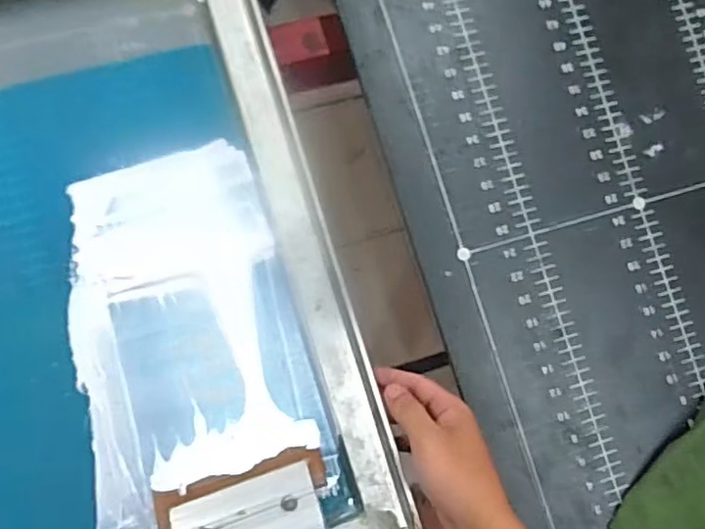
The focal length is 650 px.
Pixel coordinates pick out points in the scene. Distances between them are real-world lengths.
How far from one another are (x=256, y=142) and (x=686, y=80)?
36.7cm

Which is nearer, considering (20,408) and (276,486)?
(276,486)

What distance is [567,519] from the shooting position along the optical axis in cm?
47.4

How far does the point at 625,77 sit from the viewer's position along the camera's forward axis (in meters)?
0.547

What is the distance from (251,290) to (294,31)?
0.772 ft

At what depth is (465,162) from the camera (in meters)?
0.540

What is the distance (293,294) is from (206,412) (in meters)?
0.110

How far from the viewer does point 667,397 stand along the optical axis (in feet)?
1.599

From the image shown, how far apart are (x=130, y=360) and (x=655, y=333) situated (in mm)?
414

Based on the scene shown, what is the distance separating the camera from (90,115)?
0.543 metres

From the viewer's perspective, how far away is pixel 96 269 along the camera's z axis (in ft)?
1.743

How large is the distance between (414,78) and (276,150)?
0.131 m

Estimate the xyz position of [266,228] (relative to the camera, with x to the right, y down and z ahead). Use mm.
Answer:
(-61, -25, 528)

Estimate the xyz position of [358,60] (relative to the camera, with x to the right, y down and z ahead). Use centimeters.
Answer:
(1.1, -16.3, 56.1)

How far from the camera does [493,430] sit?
1.615 feet

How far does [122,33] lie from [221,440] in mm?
326

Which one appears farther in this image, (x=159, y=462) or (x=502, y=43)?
(x=502, y=43)

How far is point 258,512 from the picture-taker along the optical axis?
0.460m

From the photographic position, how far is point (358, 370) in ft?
1.585

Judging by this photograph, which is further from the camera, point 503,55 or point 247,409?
point 503,55

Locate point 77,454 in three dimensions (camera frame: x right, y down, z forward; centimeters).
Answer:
(-20.5, 14.8, 53.0)
